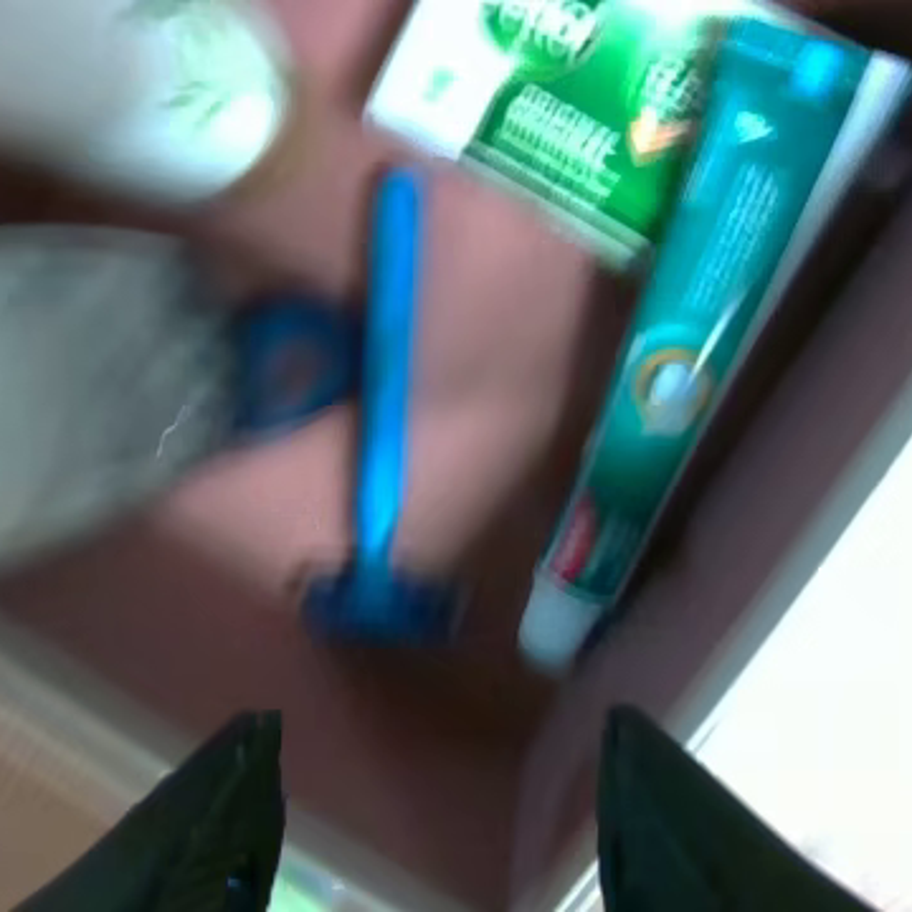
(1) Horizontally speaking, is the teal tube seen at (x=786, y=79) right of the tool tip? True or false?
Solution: true
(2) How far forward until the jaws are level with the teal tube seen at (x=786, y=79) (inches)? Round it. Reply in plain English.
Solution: Along the tool axis, the teal tube seen at (x=786, y=79) sits beyond the tool tip by 5 inches.
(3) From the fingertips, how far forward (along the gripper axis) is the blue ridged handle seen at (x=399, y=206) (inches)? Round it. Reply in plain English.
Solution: Only counting the approach direction, the blue ridged handle seen at (x=399, y=206) is forward of the fingertip plane by 6 inches.
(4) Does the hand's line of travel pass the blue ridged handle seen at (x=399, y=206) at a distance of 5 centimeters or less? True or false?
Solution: true
